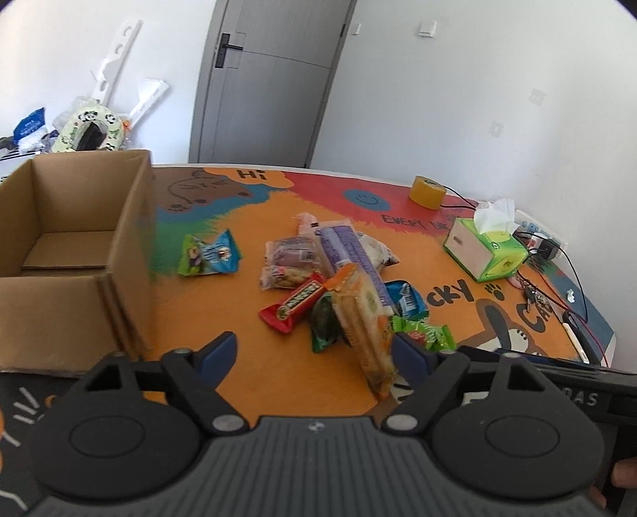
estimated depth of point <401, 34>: 109.4 centimetres.
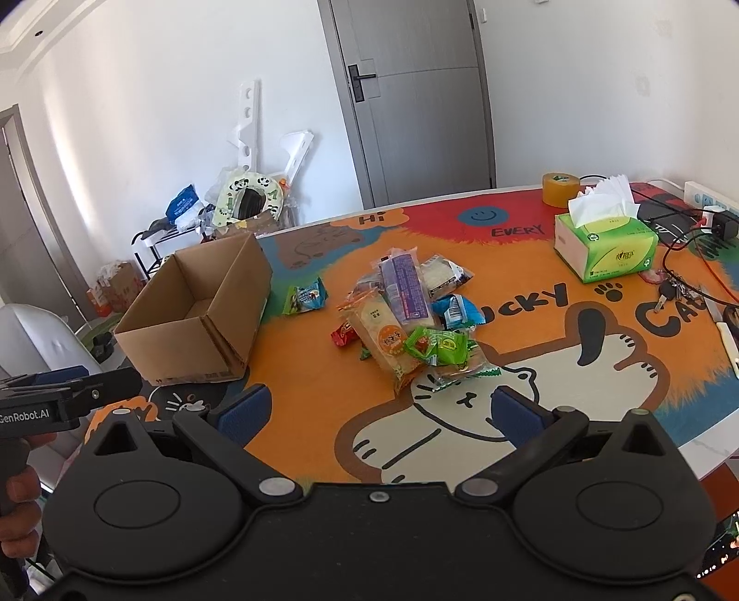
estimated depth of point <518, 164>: 162.3 centimetres.
